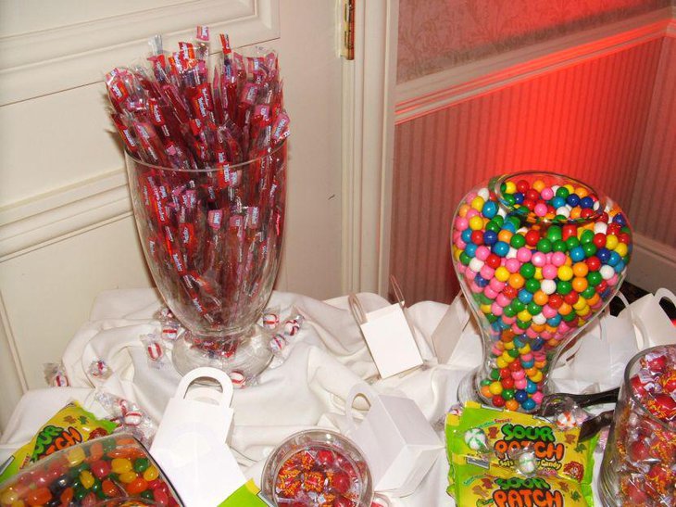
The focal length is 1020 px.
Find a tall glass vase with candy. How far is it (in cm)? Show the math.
Location: (206, 191)
Edges: (198, 27), (237, 383)
Size in pixels = √((237 - 198)² + (383 - 27)²) = 358 px
True size ≈ 39.7 cm
Depth = focal length · true size / size in pixels = 1020 · 39.7 / 358 = 113.1 cm
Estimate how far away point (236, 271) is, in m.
1.157
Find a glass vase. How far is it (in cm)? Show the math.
Location: (534, 277)
Edges: (501, 407), (560, 175)
Size in pixels = √((560 - 501)² + (407 - 175)²) = 239 px
True size ≈ 27.0 cm
Depth = focal length · true size / size in pixels = 1020 · 27.0 / 239 = 115.2 cm
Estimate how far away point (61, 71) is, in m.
1.201
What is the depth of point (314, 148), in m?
1.560
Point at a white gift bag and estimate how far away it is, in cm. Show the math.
Location: (393, 440)
Edges: (360, 383), (418, 485)
Size in pixels = √((418 - 360)² + (485 - 383)²) = 117 px
True size ≈ 13.0 cm
Depth = focal length · true size / size in pixels = 1020 · 13.0 / 117 = 113.3 cm
